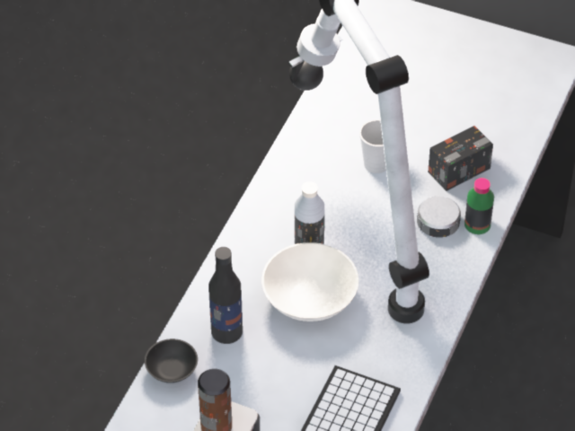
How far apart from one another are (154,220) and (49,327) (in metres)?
0.397

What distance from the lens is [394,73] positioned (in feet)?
10.042

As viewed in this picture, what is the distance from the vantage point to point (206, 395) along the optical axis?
2906 millimetres

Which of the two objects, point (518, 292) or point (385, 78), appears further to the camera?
point (518, 292)

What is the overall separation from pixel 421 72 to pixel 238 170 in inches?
31.52

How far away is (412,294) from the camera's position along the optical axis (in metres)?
3.347

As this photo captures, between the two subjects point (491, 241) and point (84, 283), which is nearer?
point (491, 241)

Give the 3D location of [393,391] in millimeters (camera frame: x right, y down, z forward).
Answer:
(192, 319, 3270)

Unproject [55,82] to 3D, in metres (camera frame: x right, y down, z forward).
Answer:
(-0.605, -0.348, 4.695)

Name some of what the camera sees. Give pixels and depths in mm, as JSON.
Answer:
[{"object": "can", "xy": [438, 216], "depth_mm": 3518}]

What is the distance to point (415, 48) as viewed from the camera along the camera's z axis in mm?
3877

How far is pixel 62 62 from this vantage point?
4.743 m

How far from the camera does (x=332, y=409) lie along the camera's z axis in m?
3.245

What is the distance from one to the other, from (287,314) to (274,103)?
1.378 meters

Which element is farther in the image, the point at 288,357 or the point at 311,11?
the point at 311,11

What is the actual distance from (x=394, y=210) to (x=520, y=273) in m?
1.116

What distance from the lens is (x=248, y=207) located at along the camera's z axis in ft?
11.750

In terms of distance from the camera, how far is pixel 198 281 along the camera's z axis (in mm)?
3460
